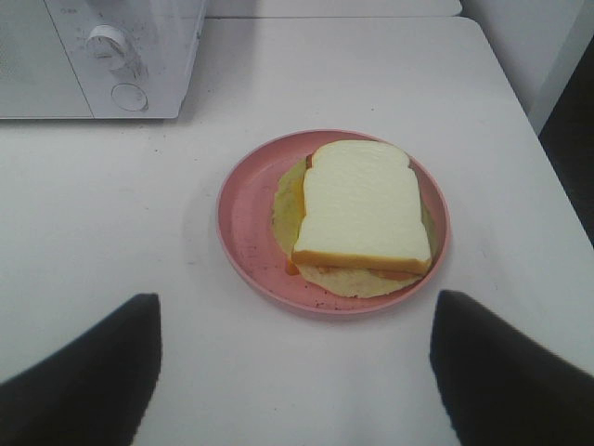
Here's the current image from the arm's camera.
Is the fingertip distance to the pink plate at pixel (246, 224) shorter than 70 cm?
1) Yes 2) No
1) Yes
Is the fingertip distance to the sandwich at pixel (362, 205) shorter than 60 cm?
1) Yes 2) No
1) Yes
